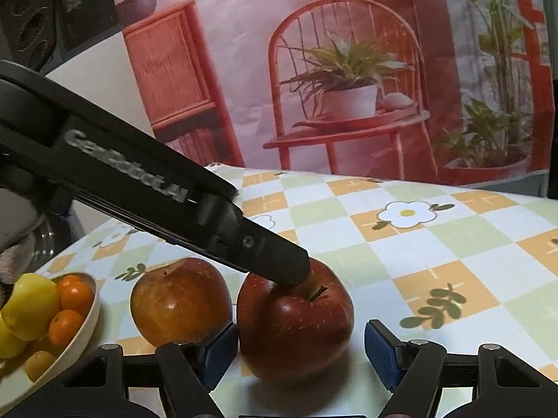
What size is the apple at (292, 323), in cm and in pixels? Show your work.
Actual size ≈ 4.9 cm
Opposite edges: (239, 337), (353, 308)
Size in the image = sqrt((353 - 239)^2 + (337 - 308)^2) = 118 px
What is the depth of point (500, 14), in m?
0.645
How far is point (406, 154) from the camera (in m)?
0.868
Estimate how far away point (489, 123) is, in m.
0.828
